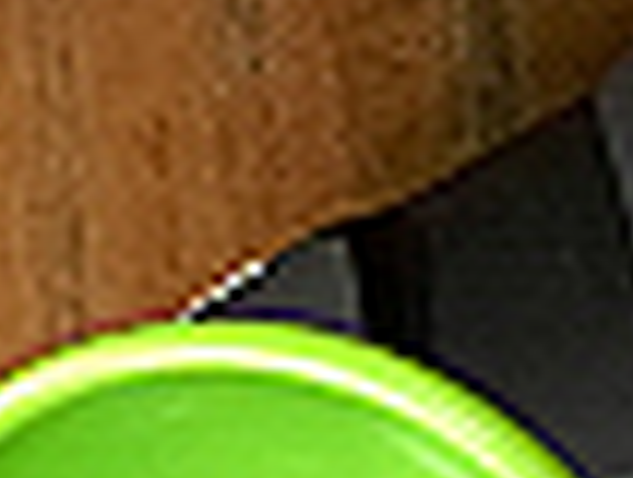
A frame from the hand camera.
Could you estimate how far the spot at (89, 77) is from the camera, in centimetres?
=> 129.3
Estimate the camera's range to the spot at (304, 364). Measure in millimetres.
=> 150
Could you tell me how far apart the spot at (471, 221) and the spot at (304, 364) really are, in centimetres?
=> 52.8
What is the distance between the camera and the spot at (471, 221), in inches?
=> 26.3
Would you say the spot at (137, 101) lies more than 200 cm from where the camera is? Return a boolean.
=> false
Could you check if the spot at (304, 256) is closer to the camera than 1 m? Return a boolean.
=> true
